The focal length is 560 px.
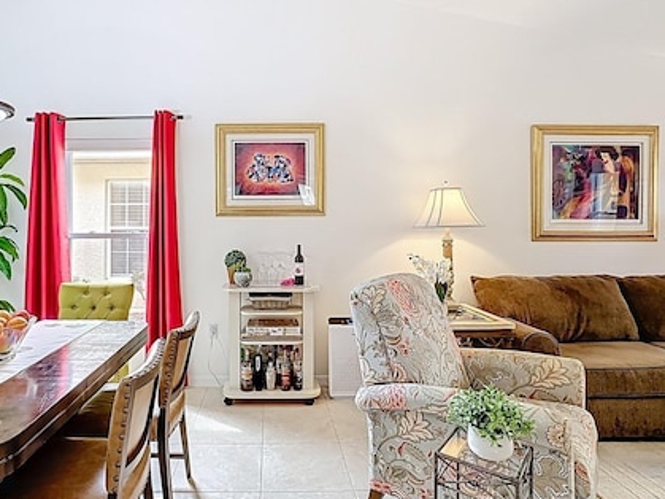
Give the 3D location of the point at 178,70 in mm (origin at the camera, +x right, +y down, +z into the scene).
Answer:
(-1200, -1391, 4210)

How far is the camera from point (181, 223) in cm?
429

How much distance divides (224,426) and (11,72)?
3.13m

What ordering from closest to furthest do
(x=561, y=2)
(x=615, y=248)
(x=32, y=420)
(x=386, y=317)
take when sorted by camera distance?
(x=32, y=420) < (x=386, y=317) < (x=561, y=2) < (x=615, y=248)

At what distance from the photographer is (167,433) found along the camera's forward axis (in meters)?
2.34

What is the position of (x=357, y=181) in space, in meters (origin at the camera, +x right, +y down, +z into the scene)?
(0.19, -0.53, 4.41)

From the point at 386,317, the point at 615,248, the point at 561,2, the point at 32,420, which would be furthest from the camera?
the point at 615,248

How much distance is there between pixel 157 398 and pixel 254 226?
219 centimetres

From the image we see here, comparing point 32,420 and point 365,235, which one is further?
point 365,235

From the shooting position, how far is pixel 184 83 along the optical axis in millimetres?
4224

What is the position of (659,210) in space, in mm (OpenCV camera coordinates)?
(2525, -315, 4679)

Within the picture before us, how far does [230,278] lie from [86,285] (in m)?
1.12

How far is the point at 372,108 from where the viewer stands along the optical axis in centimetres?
439

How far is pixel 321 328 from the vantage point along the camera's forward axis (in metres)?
4.51

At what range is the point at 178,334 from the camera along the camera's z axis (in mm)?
2242

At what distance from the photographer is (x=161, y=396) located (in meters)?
2.20

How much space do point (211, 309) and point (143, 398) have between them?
2.67m

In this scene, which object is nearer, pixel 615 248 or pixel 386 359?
pixel 386 359

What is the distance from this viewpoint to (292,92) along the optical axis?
4.32 m

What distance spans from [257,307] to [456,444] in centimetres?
231

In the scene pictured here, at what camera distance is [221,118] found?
427cm

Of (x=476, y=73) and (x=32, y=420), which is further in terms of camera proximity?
(x=476, y=73)

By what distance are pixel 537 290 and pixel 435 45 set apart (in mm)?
1979
